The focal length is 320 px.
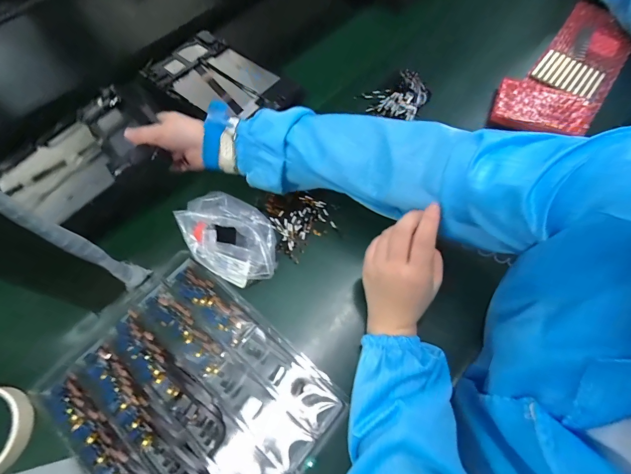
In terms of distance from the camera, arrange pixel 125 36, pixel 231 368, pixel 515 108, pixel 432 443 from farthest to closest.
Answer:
pixel 125 36 → pixel 515 108 → pixel 231 368 → pixel 432 443

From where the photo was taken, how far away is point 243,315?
15.07 inches

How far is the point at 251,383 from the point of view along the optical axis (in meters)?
0.355

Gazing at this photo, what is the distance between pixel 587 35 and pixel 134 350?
879mm

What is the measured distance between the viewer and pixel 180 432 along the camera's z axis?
0.329 m

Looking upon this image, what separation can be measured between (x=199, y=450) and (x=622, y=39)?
0.908 metres

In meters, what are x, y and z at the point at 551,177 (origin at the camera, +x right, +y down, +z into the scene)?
(0.169, -0.043, 0.233)

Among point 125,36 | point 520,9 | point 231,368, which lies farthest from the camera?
point 125,36

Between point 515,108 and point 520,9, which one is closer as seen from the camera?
point 515,108

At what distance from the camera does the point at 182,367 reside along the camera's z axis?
357 millimetres

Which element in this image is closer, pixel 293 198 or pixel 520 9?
pixel 293 198

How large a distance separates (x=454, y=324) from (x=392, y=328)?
0.379 feet

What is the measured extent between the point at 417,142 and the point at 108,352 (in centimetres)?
39.9

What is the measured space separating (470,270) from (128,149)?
441 millimetres

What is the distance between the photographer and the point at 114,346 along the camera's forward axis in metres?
0.365

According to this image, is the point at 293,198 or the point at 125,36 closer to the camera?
the point at 293,198

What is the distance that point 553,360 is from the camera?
237 millimetres

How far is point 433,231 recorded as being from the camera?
0.948 feet

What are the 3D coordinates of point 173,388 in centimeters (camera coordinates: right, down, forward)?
(-15.3, 16.3, 34.9)

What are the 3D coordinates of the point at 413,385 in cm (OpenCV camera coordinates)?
(9.2, 13.9, 30.3)

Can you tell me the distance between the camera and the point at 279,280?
404 millimetres

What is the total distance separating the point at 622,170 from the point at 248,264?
0.330 m

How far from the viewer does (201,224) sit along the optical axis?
1.274 feet
